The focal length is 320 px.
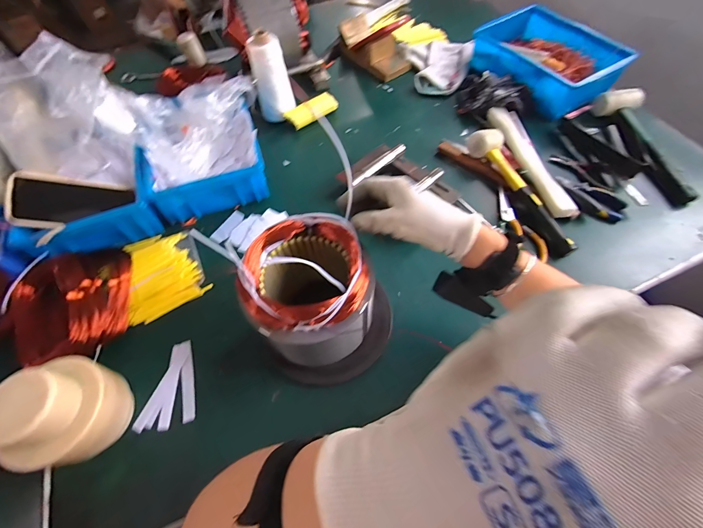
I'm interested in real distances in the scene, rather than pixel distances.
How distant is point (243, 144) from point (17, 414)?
1.563ft

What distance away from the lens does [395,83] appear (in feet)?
2.652

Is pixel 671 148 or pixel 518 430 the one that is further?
pixel 671 148

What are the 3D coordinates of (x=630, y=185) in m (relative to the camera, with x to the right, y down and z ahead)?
(0.517, -0.144, 0.591)

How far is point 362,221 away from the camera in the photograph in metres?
0.368

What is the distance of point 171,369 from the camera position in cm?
46.2

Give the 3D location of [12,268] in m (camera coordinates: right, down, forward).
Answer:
(-0.553, 0.007, 0.520)

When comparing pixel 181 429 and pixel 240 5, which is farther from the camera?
pixel 240 5

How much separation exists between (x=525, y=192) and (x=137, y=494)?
740 mm

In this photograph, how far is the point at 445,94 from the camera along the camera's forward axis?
77.4 cm

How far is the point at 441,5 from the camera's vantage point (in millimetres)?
1107

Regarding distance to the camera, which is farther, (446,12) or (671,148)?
(446,12)

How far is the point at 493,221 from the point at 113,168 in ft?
2.259

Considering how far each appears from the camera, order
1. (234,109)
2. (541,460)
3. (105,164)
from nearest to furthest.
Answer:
(541,460)
(105,164)
(234,109)

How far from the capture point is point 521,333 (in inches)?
4.40

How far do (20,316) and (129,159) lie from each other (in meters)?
0.297

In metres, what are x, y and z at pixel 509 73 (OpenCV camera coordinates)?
(0.362, -0.438, 0.733)

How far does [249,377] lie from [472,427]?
40.8cm

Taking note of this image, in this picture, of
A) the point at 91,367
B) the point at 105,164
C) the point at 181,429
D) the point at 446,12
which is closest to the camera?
the point at 91,367

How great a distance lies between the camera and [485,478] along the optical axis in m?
0.101

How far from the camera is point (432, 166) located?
2.100 ft

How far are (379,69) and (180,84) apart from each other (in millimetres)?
502

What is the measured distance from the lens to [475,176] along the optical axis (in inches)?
25.48
